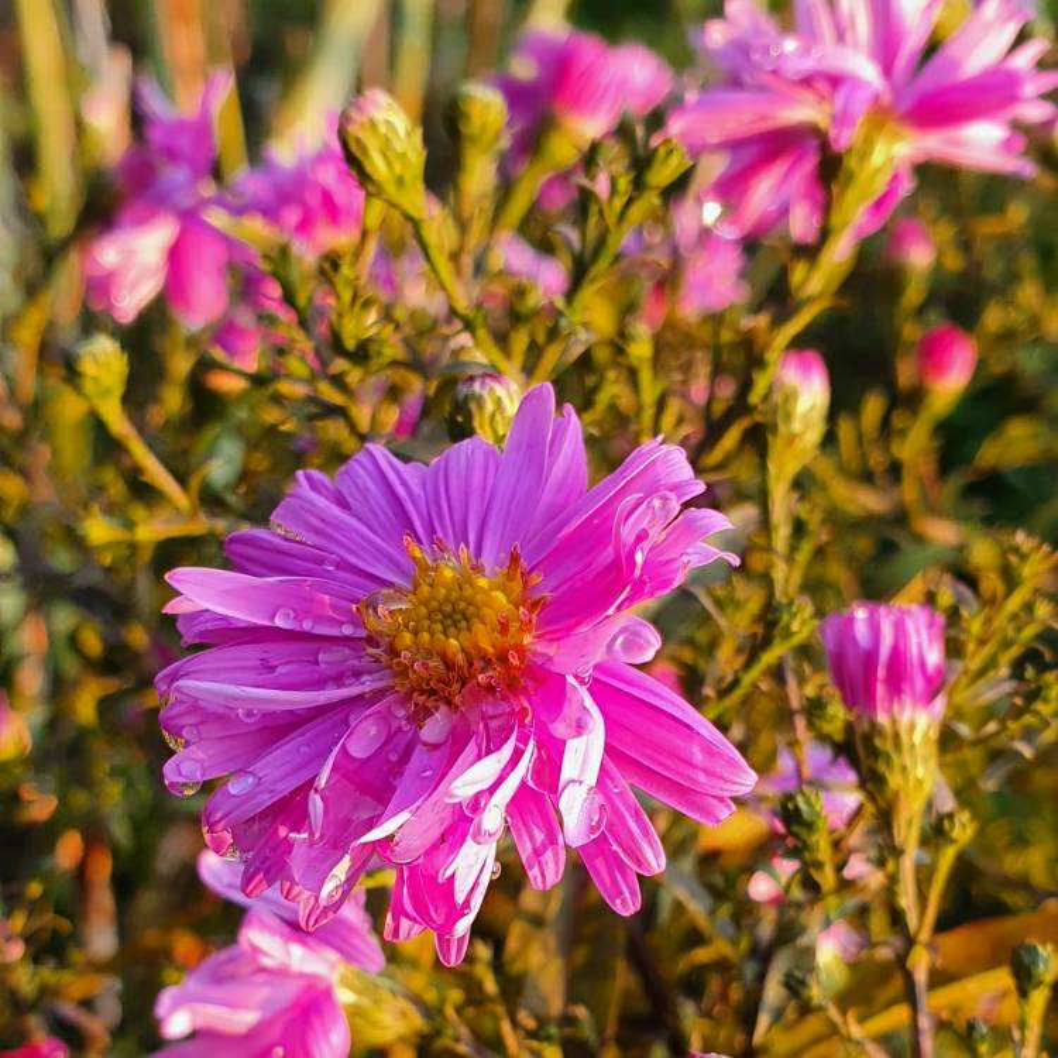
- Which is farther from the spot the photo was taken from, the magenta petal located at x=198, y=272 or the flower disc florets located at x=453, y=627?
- the magenta petal
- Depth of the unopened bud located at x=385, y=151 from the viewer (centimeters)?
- 11.3 centimeters
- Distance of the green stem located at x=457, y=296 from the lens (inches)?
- 4.4 inches
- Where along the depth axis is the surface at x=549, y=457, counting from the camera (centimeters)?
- 9.8 centimeters
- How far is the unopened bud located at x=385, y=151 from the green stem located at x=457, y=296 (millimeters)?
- 11 millimeters
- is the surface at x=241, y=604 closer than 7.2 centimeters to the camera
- no
